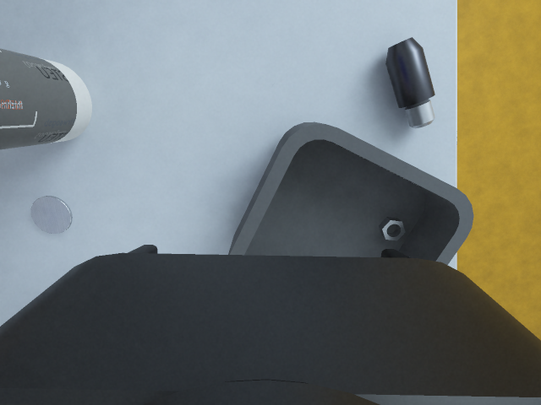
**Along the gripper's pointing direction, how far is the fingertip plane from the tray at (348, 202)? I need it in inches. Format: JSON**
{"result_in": 2.0}

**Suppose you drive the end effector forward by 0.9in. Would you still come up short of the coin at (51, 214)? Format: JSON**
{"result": true}

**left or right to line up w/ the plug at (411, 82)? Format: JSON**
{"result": "right"}

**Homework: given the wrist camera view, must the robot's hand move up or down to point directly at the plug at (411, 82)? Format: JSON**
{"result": "up"}

